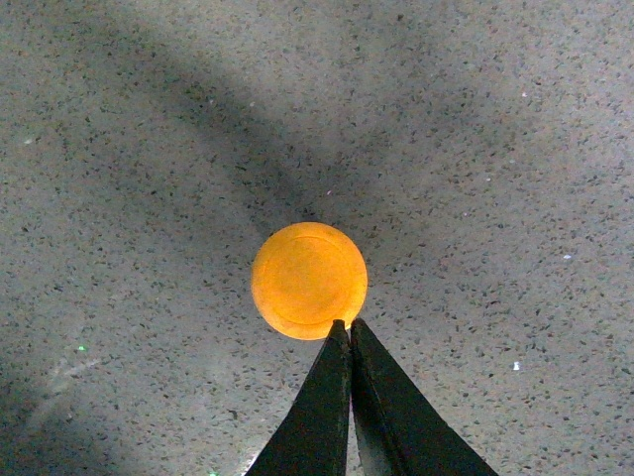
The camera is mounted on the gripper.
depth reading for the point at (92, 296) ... 19.5 cm
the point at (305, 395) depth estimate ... 7.2 cm
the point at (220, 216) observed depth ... 19.5 cm
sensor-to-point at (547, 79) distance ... 19.3 cm
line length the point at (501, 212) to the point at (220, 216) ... 13.6 cm
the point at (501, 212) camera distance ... 18.9 cm
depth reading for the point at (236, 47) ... 20.1 cm
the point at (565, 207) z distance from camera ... 18.8 cm
